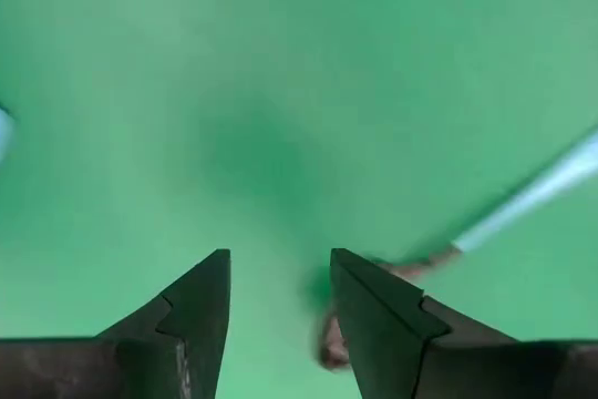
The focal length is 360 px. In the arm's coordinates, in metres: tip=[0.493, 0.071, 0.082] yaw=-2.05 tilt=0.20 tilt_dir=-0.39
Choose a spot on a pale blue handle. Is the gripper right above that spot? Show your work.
Pale blue handle: pixel (545, 188)
Spot straight below the gripper: (277, 216)
Offset right in the image ≈ 0.138 m
Offset up in the image ≈ 0.014 m
Image right, in the arm's axes = (cos(yaw), sin(yaw)) = (cos(-2.05), sin(-2.05)) = (-0.461, -0.887)
Image up, in the arm's axes = (-sin(yaw), cos(yaw)) = (0.887, -0.461)
Move = offset right × image right + offset up × image up = 0.138 × (-0.461, -0.887) + 0.014 × (0.887, -0.461) = (-0.051, -0.129) m
New position = tip + move = (0.493, 0.071) + (-0.051, -0.129) = (0.442, -0.058) m
Length of the move = √((-0.051)² + (-0.129)²) = 0.139 m
Lined up (within 0.02 m)? 0.139 ≥ 0.02, so no
